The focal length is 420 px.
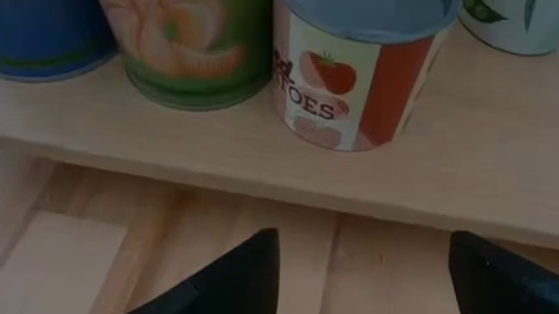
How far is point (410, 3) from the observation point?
0.15 metres

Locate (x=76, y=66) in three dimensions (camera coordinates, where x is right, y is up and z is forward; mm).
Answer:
(-84, 38, 189)

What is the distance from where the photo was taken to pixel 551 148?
0.19 m

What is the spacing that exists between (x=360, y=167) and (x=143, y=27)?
0.10 metres

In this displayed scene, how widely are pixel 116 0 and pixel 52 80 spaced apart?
0.06m

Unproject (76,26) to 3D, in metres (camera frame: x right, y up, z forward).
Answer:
(-0.078, 0.050, 0.176)

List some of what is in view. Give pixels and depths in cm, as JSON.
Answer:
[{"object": "red-labelled can", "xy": [362, 41], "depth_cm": 13.0}]

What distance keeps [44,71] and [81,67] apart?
0.01 metres

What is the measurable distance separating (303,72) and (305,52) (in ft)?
0.03

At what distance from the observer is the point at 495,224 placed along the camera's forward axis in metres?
0.16

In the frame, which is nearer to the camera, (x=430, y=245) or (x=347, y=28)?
(x=347, y=28)

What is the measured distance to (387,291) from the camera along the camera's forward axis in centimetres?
18.5

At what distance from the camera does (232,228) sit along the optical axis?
0.20 metres

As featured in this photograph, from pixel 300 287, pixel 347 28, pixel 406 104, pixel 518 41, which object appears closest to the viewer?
pixel 347 28

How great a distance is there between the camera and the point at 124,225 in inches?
7.92

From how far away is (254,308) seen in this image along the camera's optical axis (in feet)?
0.26

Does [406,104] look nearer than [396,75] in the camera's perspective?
No

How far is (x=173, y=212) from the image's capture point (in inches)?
8.06
